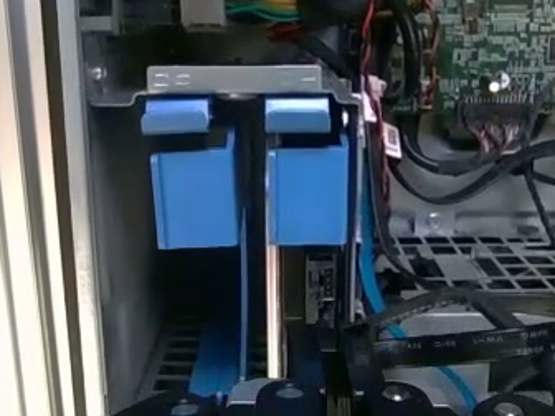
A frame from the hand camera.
What depth would a depth sensor at the camera report for the spot at <48, 172>?
a. 710 millimeters b. 334 millimeters
b
how far between the spot at <48, 172> and the spot at <184, 365>
a. 270 millimeters b. 140 millimeters
b
Give the depth of the spot at <412, 114> relative to the camera.
a. 685 millimeters b. 303 millimeters c. 456 millimeters d. 1029 millimeters
b
So which is further, the spot at <516, 375> or the spot at <524, 38>?
a. the spot at <516, 375> b. the spot at <524, 38>
b
the depth at the spot at <369, 101>?
a. 114 millimeters b. 53 millimeters c. 520 millimeters d. 243 millimeters
d
Work out how far the spot at <184, 365> is from the camera's viewpoint.
a. 130 millimeters b. 67 millimeters c. 252 millimeters
c
What's the distance from my viewpoint to the spot at <53, 147>?
a. 156 millimeters b. 41 millimeters c. 302 millimeters d. 80 millimeters
a
How far from the spot at <53, 147> is the spot at <524, 38>?
a. 221 millimeters b. 872 millimeters c. 439 millimeters
a
